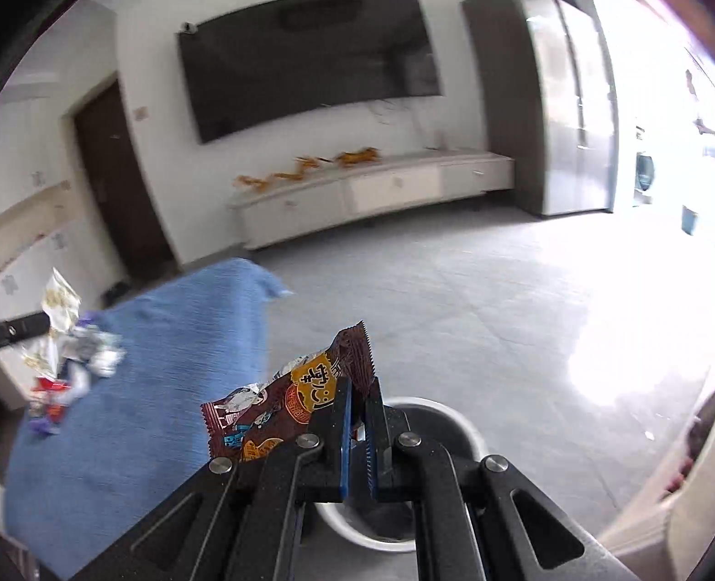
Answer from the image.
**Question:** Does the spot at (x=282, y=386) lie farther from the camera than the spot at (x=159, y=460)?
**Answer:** no

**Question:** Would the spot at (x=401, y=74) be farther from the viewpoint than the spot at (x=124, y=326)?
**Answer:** yes

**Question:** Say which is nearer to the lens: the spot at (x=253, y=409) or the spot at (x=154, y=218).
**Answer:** The closer one is the spot at (x=253, y=409).

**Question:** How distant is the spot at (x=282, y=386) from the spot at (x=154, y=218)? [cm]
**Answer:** It comes to 266.5 cm.

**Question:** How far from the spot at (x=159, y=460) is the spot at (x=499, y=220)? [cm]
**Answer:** About 189.9 cm, straight-line.

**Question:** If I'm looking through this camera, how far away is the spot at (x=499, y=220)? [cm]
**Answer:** Around 160.1 cm.

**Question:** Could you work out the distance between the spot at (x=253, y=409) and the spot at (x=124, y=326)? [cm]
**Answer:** Somewhere around 45.8 cm.

